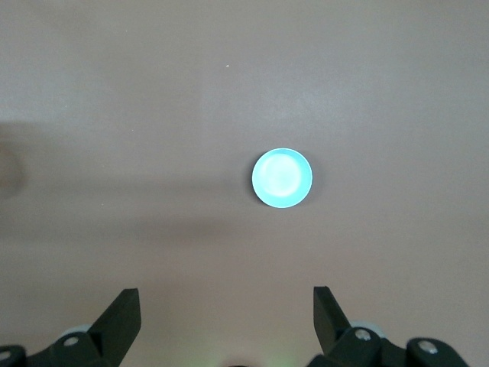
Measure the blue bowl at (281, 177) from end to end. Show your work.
True span ≈ 12.1 cm
Edges: (251, 178), (312, 178)
Span in pixels = 312 - 251 = 61 px
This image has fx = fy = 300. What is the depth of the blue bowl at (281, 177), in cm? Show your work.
Depth = focal length * true span / span in pixels = 300 * 12.1 / 61 = 59.5 cm
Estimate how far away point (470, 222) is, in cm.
63.7
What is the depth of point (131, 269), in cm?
66.3
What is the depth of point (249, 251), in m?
0.654
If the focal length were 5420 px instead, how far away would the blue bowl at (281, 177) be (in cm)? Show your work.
Depth = focal length * true span / span in pixels = 5420 * 12.1 / 61 = 1075.1 cm
